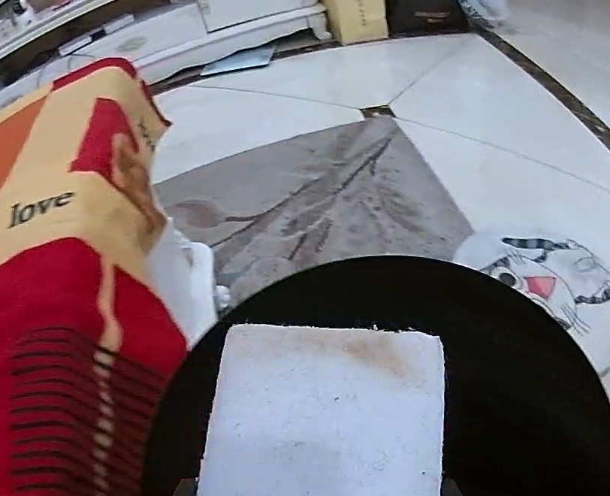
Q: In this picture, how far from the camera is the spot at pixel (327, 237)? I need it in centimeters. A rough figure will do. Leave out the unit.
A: 91
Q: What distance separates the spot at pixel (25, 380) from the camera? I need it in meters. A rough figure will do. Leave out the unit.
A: 0.19
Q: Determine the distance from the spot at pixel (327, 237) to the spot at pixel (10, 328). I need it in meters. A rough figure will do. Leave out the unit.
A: 0.73
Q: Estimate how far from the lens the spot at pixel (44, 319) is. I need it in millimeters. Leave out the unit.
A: 220
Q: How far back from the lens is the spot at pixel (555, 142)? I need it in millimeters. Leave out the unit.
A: 1055
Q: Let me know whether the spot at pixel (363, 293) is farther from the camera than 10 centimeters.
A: yep
